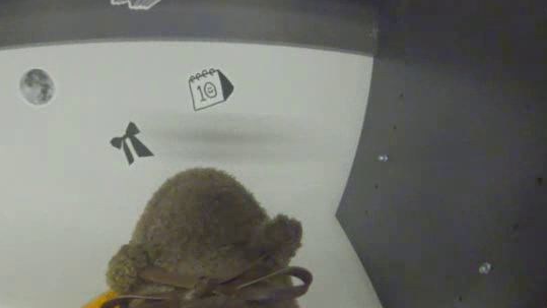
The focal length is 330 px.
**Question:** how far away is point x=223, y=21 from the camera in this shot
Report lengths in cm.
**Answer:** Somewhere near 27.8 cm.

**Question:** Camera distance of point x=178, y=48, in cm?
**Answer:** Estimated at 27.7 cm.

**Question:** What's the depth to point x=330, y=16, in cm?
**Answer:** I'd estimate 29.8 cm.

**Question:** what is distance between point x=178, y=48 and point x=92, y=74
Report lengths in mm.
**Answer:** That's roughly 87 mm.

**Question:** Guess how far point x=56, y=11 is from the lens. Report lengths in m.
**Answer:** Close to 0.227 m.

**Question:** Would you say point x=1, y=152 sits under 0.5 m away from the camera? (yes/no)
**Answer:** yes

